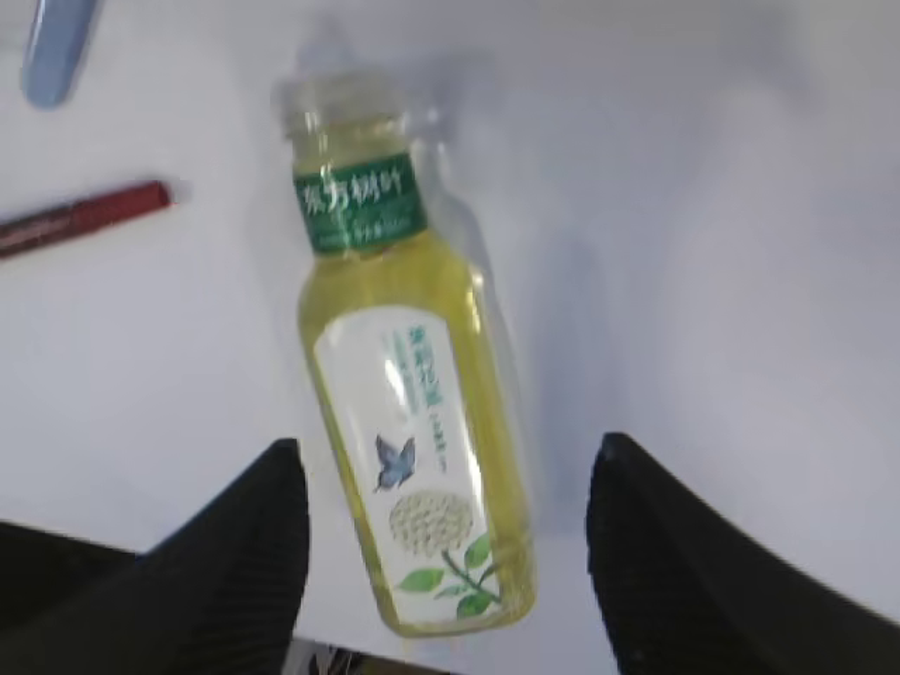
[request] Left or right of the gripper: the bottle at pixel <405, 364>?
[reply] Pretty sure it's left.
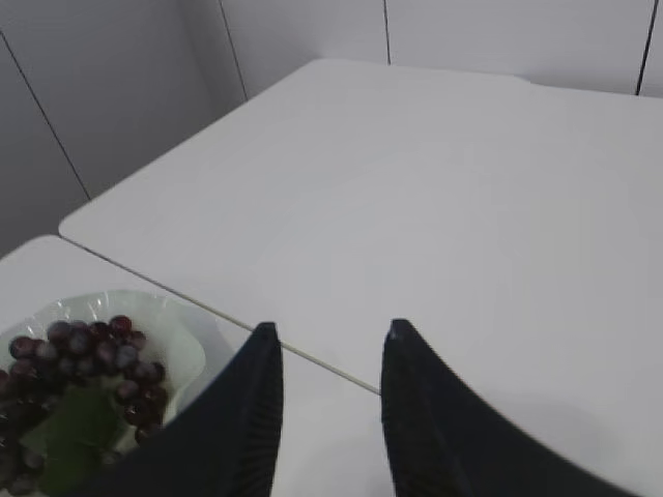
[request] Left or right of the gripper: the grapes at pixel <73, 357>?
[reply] Pretty sure it's left.
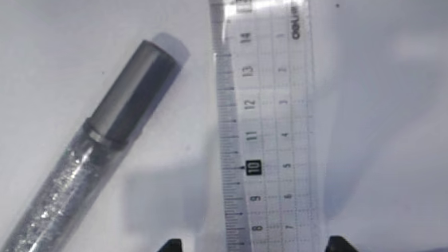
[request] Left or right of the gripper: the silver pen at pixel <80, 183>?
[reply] Pretty sure it's left.
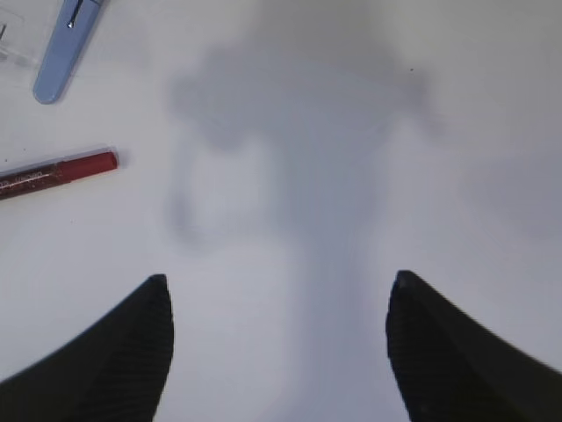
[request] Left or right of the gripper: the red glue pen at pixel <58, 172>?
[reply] Pretty sure it's left.
